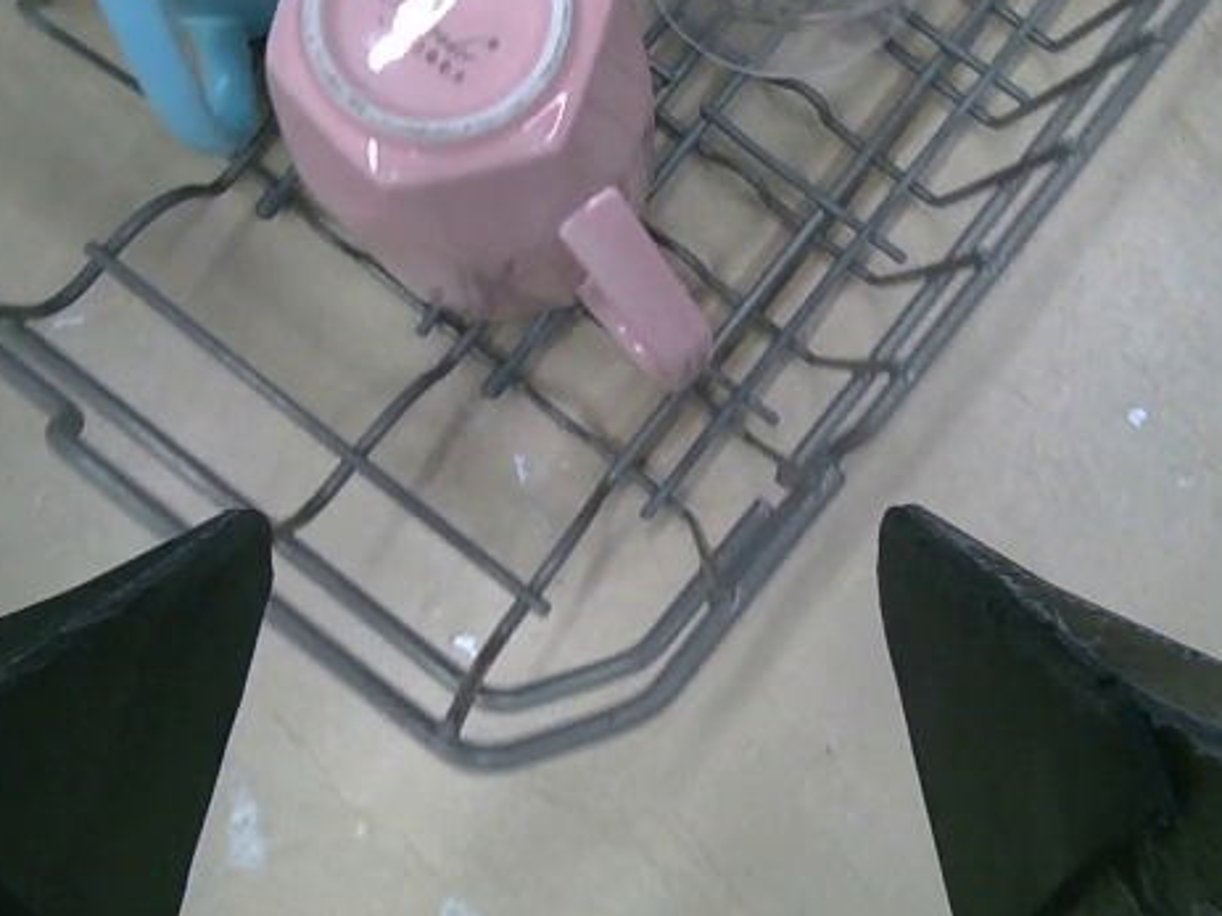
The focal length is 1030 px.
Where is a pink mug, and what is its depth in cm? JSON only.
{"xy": [460, 72], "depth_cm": 17.9}
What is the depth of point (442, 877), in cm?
30.5
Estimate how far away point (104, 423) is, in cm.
30.3
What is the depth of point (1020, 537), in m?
0.307
